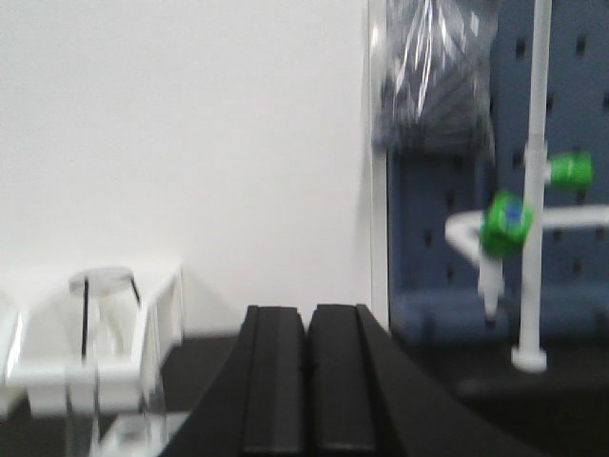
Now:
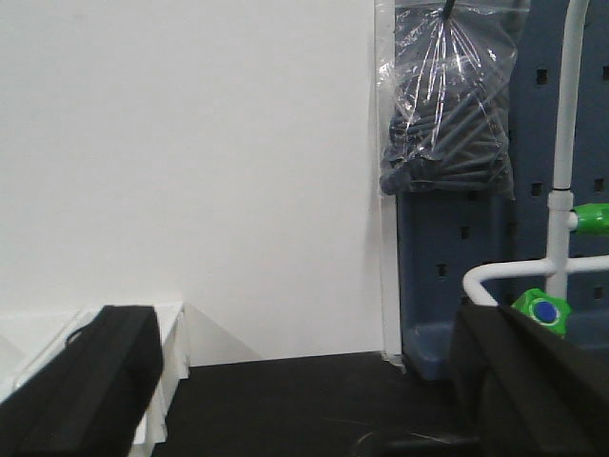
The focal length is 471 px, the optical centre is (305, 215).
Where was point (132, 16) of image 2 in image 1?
out of view
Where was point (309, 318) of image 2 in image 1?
[302, 284]
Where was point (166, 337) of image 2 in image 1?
[163, 288]
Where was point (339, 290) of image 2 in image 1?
[331, 257]
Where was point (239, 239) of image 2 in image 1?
[236, 204]
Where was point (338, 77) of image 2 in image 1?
[332, 50]
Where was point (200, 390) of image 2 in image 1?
[193, 347]
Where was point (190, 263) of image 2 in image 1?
[188, 226]
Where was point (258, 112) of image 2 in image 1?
[257, 82]
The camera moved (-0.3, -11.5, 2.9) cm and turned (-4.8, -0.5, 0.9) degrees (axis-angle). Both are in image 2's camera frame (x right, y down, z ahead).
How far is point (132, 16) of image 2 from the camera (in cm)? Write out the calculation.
Match in image 1: out of view, so can't triangulate
Depth by eye ≈ 63.4 cm
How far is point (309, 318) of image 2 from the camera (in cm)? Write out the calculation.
Match in image 1: (302, 284)
Lens distortion: small
Without the rotation = (302, 284) rotated by (4.8, 0.5, -0.9) degrees = (307, 244)
Parallax in y = 244 − 318 = -74 px
Pixels from centre = 244 − 215 = 29 px
Depth = (focal length × move down − pixels from centre × move ahead) / parallax = (471 × (-11.5) − 29 × 2.9) / (-74) = (-5416.5 − 84.1) / (-74) = -5500.6 / (-74) = 74.3 cm
